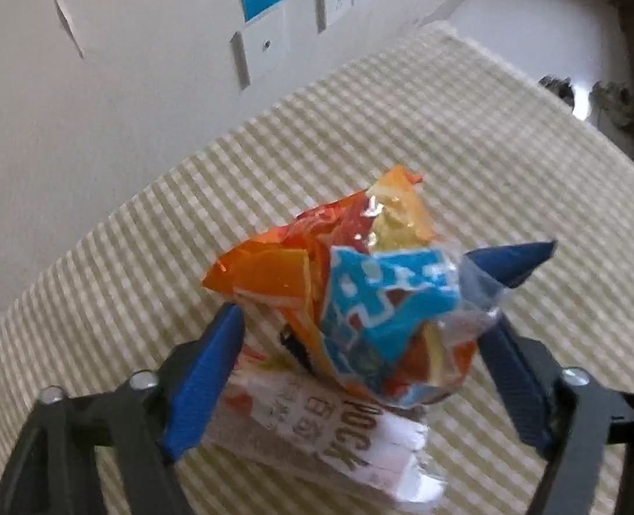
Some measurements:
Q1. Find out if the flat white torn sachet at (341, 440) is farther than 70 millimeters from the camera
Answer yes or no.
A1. yes

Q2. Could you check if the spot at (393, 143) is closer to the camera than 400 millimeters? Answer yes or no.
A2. yes

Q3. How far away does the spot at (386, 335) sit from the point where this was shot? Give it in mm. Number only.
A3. 89

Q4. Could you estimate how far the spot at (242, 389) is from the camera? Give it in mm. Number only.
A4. 133

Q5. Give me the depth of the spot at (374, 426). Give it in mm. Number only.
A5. 121

